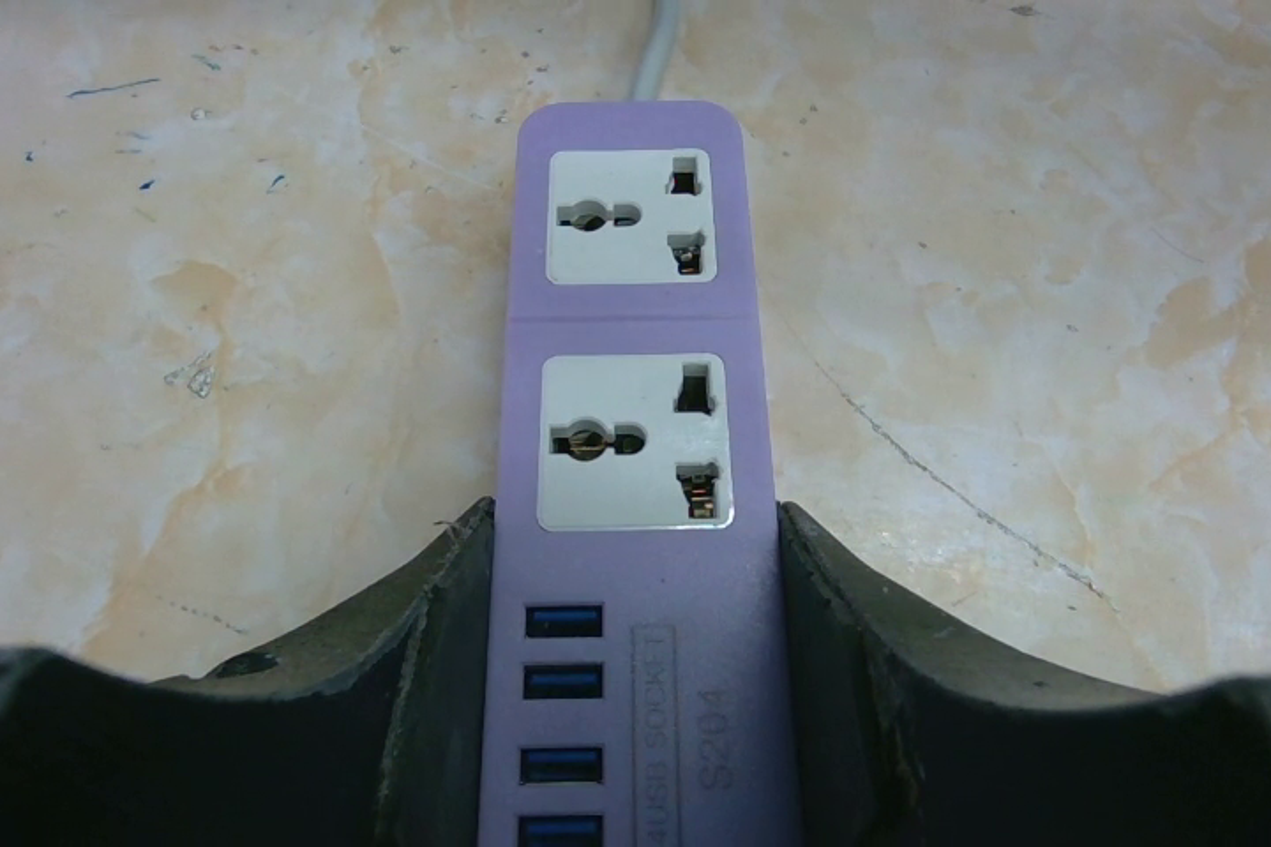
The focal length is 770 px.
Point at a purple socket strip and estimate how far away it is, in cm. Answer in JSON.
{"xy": [687, 784], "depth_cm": 11.4}
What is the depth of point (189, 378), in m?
0.18
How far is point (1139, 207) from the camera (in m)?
0.19
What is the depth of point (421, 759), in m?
0.09
